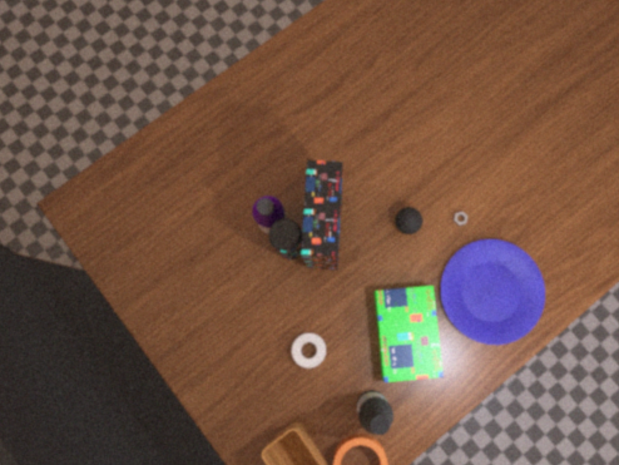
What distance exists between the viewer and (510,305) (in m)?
1.112

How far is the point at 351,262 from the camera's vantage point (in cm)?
114.9

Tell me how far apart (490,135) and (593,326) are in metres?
1.019

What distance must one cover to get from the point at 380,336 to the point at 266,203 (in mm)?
333

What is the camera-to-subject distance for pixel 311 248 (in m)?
0.936

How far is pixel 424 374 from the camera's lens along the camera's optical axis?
1054 millimetres

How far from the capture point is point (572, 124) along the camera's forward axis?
3.856 feet

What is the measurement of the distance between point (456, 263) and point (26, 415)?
805 mm

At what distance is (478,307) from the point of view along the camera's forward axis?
3.658ft

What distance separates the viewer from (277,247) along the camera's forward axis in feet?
3.362

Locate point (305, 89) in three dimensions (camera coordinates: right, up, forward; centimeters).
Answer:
(-0.8, 31.0, 121.9)

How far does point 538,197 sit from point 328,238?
50.6 centimetres

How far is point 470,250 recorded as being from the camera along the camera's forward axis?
1.125 meters

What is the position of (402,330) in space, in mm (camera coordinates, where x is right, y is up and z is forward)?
(180, -188, 1071)

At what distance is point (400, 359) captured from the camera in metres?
1.062

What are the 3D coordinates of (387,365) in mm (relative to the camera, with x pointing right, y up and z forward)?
(150, -253, 1061)
